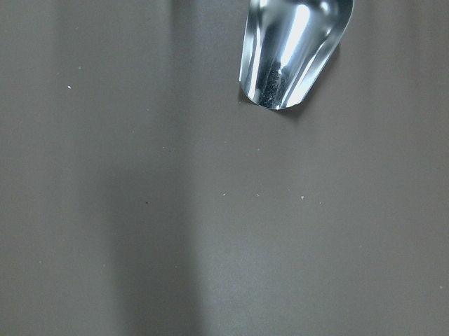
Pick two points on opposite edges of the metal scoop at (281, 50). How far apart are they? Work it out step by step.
True size ≈ 8.6 cm
Opposite edges: (243, 46), (329, 56)
Size in the image = √((329 − 243)² + (56 − 46)²) = 87 px
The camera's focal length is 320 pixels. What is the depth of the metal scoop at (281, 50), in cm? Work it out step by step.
Distance = focal length × true size / size in the image = 320 × 8.6 / 87 = 31.6 cm
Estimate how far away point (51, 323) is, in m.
0.350
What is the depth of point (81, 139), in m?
0.346
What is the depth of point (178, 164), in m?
0.345
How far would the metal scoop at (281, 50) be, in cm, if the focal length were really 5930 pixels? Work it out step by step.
Distance = focal length × true size / size in the image = 5930 × 8.6 / 87 = 586.2 cm
